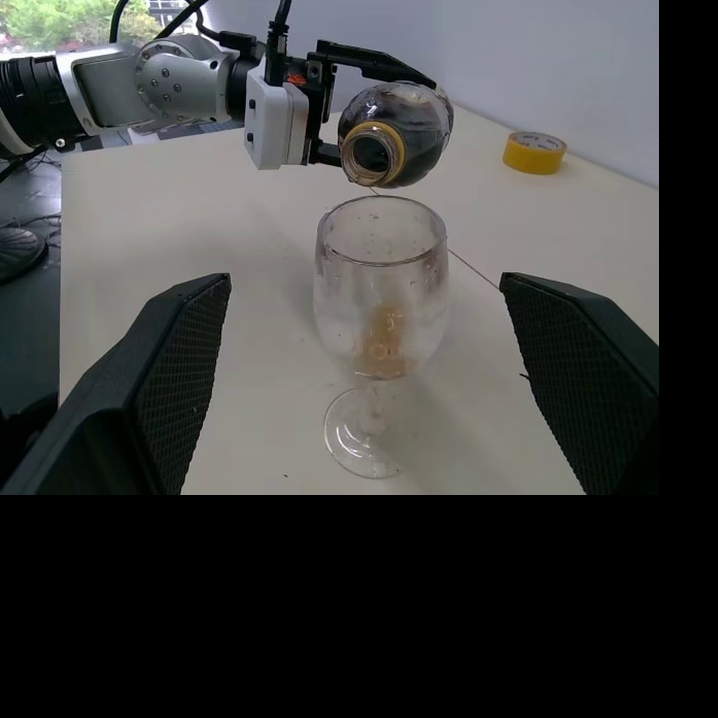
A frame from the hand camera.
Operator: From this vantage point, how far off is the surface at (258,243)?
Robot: ~440 mm
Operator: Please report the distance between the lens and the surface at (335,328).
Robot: ~186 mm
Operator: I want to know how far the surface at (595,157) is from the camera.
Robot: ~613 mm
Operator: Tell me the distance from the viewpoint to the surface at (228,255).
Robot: ~424 mm
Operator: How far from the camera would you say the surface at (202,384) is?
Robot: ~81 mm
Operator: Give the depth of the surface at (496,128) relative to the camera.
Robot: ~714 mm
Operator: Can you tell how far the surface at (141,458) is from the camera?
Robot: ~60 mm
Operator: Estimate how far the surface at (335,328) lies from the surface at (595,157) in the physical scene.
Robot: ~619 mm
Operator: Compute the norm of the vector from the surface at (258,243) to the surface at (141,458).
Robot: ~384 mm
